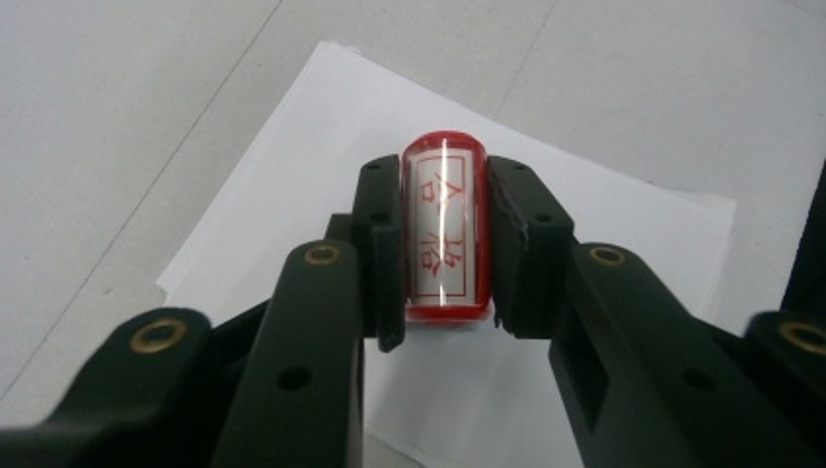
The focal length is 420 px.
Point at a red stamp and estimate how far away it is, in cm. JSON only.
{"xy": [445, 234], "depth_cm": 10.4}
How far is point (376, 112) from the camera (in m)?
0.146
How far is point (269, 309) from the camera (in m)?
0.066
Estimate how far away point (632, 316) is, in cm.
6.4
